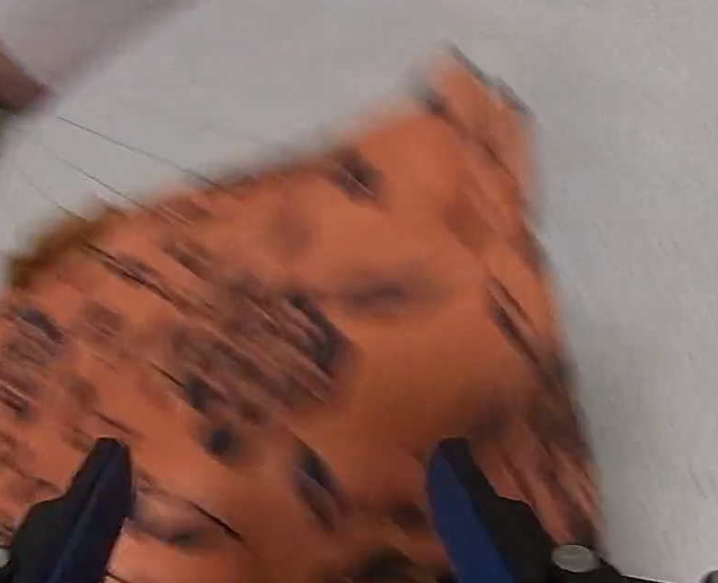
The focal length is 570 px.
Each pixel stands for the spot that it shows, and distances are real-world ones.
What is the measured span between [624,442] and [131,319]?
215 mm

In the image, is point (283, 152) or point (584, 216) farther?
point (283, 152)

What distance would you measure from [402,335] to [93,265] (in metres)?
0.18

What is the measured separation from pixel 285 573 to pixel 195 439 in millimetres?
66

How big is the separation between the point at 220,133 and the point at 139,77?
0.18 meters

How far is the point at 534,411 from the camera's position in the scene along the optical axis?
0.17 m

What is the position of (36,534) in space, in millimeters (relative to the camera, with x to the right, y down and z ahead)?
(-51, 40, 76)

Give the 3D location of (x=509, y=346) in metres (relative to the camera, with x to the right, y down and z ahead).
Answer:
(0.048, 0.017, 0.176)

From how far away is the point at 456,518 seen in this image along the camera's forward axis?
0.10 meters

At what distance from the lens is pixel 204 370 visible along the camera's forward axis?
22.6cm

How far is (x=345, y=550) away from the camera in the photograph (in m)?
0.17

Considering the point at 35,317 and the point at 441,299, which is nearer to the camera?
the point at 441,299

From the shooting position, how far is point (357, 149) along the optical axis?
0.25 m

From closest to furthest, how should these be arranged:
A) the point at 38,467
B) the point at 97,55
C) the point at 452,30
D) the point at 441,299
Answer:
1. the point at 441,299
2. the point at 38,467
3. the point at 452,30
4. the point at 97,55

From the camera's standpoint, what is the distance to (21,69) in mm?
563

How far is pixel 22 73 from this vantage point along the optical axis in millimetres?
567

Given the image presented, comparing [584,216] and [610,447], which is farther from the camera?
[584,216]

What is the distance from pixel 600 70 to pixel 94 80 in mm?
485

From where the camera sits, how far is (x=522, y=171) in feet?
0.75

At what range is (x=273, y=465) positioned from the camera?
19.4cm

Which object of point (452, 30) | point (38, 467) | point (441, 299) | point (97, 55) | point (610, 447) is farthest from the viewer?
point (97, 55)

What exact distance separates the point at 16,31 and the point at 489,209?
0.62 meters

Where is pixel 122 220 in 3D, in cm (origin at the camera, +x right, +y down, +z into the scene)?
(-12.5, -3.8, 28.3)
